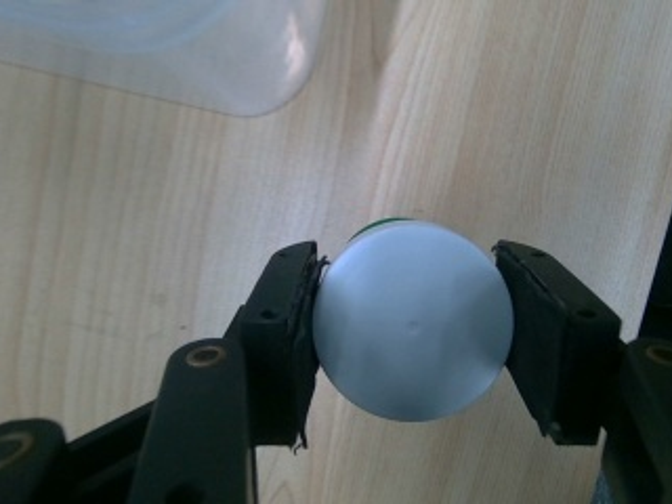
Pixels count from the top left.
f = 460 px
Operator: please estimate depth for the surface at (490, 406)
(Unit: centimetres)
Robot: Approximately 18.4 centimetres
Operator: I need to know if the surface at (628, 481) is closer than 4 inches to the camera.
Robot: Yes
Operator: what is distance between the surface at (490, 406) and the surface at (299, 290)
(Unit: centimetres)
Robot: Approximately 13.3 centimetres
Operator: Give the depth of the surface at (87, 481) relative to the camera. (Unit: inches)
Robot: Approximately 2.5 inches
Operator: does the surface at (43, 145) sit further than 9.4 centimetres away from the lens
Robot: Yes
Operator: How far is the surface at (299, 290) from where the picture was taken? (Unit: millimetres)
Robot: Approximately 86 millimetres
